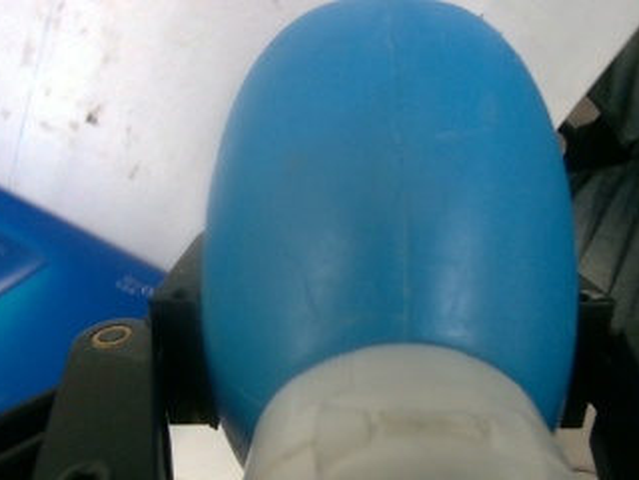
(1) Depth check: is the whitish collar at pixel (402, 431) in front of the surface at (238, 23) from the camera's point of view? Write 1 for yes and 0 for no.
Solution: 1
(2) Do you think the desk at pixel (92, 101) or the blue bottle at pixel (392, 201) is closer to the camera?
Solution: the blue bottle
(3) closer one? the surface at (360, 193) / the surface at (636, 151)
Solution: the surface at (360, 193)
